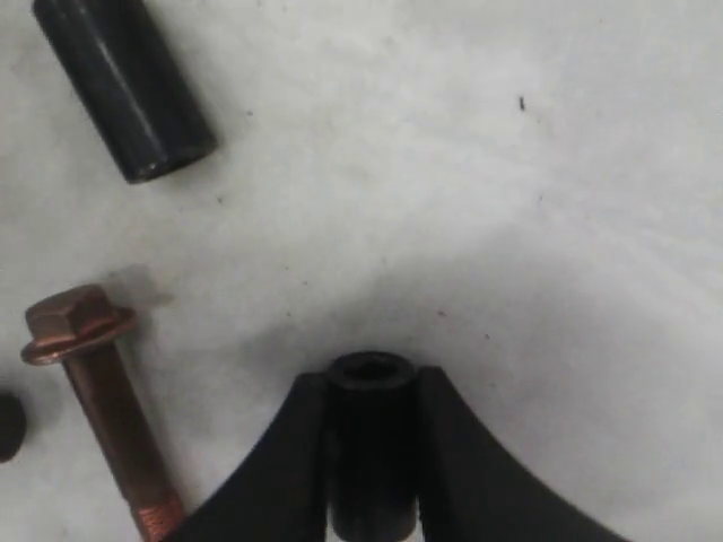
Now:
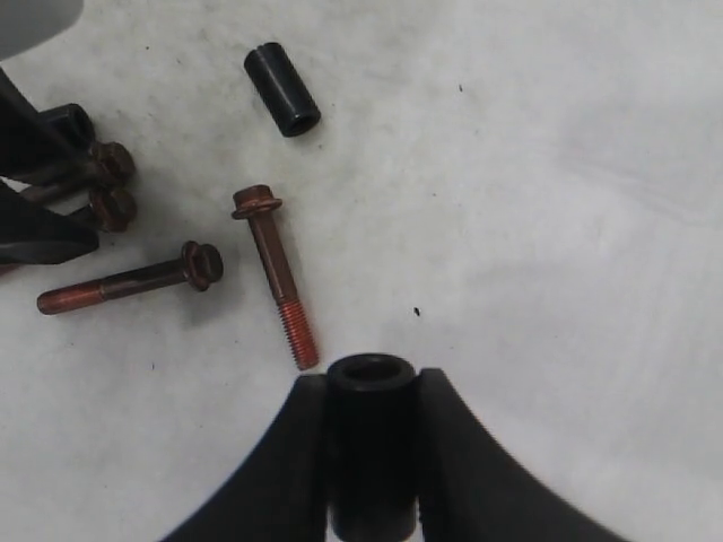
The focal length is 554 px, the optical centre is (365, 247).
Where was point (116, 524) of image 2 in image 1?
out of view
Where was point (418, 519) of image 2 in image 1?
on the gripper
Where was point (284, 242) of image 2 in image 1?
[146, 380]
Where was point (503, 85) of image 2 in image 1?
[619, 105]
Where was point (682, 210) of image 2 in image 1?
out of view
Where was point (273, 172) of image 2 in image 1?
[122, 244]
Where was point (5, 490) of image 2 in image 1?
out of view
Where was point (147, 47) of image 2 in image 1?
out of view
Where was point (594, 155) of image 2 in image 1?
out of view
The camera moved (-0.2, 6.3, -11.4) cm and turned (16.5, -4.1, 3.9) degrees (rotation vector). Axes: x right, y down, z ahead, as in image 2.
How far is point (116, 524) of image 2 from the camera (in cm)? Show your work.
Same point in image 1: out of view, so can't triangulate
Estimated depth ~ 21.4 cm
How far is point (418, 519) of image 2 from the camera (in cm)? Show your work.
Same point in image 1: it moves with the camera, so can't triangulate
Estimated depth ~ 10.9 cm
